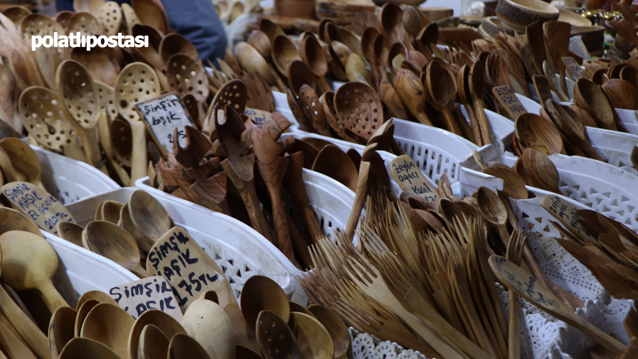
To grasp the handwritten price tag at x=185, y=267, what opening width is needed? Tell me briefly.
0.064 m, roughly.
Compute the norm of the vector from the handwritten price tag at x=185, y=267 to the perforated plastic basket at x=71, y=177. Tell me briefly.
0.456 m or so.
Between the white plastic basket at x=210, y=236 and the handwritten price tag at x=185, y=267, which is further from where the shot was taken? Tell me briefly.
That's the white plastic basket.
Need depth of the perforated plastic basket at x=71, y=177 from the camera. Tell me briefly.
Around 1.097 m.
